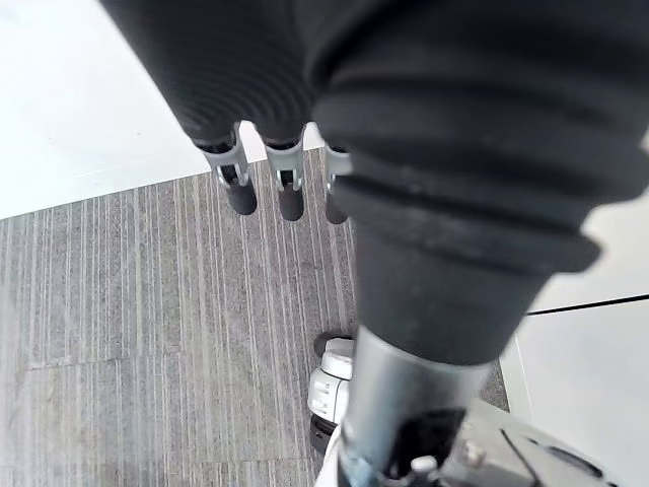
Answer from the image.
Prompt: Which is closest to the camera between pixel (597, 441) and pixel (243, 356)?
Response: pixel (597, 441)

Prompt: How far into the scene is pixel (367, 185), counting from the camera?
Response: 2.7in

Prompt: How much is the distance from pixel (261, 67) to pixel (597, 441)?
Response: 17.2in

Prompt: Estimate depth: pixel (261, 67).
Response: 2.7in

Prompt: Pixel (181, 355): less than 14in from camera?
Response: no

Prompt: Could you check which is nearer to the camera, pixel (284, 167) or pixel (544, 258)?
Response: pixel (544, 258)

